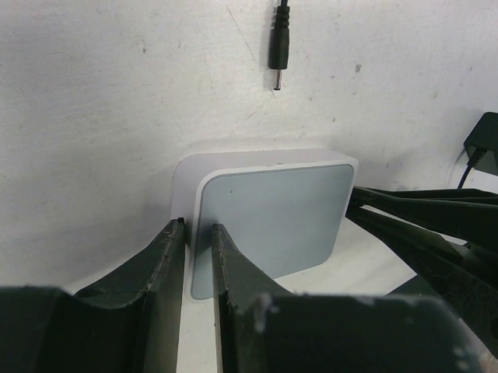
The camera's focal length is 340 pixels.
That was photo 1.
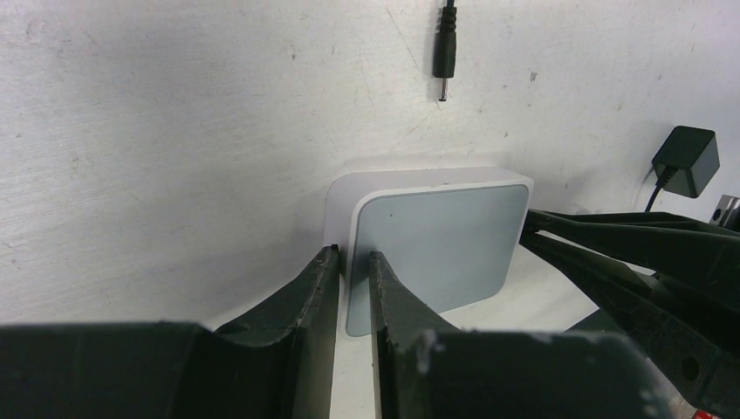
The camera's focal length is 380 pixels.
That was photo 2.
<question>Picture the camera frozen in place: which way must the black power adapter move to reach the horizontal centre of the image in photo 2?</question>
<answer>left</answer>
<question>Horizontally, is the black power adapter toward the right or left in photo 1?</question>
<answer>right</answer>
